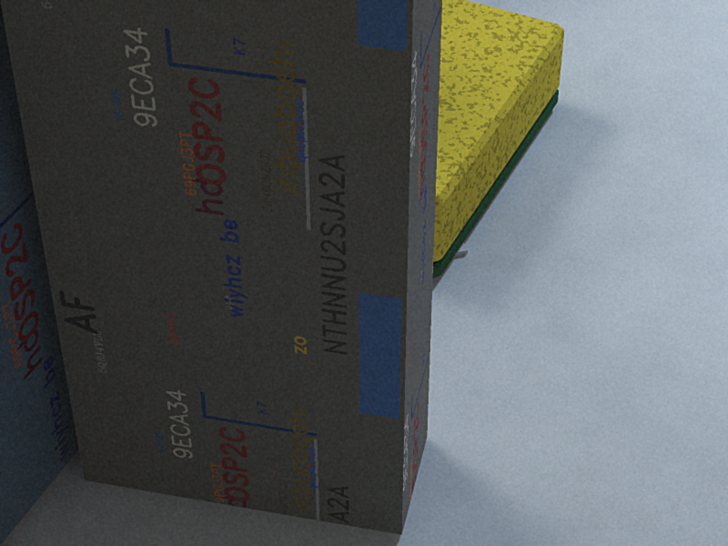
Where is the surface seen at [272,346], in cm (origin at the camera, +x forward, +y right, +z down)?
(41.7, -2.3, 1.8)

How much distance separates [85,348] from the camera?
433 millimetres

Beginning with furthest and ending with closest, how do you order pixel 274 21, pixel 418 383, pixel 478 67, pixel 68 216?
pixel 478 67
pixel 418 383
pixel 68 216
pixel 274 21

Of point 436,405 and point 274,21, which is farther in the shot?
point 436,405

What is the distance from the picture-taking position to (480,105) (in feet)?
1.788

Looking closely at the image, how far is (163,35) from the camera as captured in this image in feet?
1.180

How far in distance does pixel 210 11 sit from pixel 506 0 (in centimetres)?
31.7

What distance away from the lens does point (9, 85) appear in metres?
0.389

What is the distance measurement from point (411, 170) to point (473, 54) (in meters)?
0.202

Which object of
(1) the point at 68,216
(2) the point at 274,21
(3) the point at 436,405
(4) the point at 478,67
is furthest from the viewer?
(4) the point at 478,67

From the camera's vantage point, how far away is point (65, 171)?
0.393 m

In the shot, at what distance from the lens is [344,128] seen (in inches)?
14.41

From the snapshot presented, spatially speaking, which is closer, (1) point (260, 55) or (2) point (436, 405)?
(1) point (260, 55)

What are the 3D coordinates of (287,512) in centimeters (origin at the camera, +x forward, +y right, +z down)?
(46.0, -2.1, 6.6)

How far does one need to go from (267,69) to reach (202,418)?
118 millimetres

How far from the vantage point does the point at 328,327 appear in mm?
408

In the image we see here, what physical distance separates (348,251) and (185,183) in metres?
0.041

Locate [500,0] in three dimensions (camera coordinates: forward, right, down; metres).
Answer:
(0.653, 0.053, -0.107)

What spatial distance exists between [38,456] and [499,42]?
22.0 centimetres

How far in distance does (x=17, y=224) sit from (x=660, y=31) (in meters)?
0.312

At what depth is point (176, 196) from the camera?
15.36 inches

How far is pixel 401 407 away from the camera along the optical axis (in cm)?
42.1
